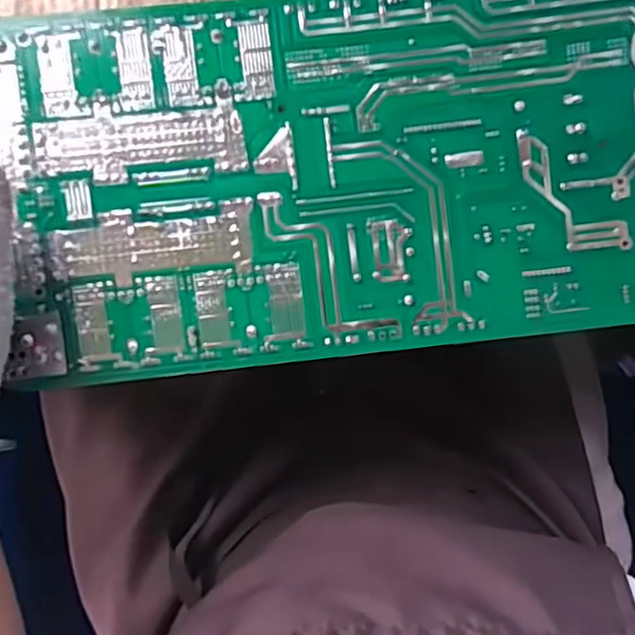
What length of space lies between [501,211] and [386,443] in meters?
0.251

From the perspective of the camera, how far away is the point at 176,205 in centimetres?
34.6

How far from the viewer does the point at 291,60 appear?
1.125ft

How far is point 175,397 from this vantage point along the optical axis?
544mm

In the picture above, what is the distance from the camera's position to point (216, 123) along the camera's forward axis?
1.134ft

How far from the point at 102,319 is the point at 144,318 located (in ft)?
0.070

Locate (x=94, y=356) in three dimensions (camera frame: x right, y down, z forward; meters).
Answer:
(-0.114, 0.021, 0.347)

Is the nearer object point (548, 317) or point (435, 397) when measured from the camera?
point (548, 317)

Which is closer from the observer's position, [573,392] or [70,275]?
[70,275]

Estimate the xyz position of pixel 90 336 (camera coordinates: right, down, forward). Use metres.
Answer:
(-0.116, 0.010, 0.346)

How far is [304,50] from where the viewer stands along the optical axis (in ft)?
1.125

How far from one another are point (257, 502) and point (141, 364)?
21.9 cm

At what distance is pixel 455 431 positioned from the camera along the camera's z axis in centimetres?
51.6

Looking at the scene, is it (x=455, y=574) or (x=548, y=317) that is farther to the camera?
(x=548, y=317)

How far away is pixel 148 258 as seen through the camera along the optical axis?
0.347 m

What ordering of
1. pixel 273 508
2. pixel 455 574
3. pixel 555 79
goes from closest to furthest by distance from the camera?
pixel 455 574 < pixel 555 79 < pixel 273 508

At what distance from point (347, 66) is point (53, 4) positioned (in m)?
0.179

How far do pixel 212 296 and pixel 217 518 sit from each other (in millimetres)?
236

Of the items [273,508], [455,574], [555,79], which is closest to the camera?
[455,574]

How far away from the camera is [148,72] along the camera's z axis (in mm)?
346

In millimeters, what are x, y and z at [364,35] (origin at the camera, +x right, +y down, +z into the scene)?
(25, -144, 344)

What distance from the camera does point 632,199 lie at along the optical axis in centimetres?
33.8

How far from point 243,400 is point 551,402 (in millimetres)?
255
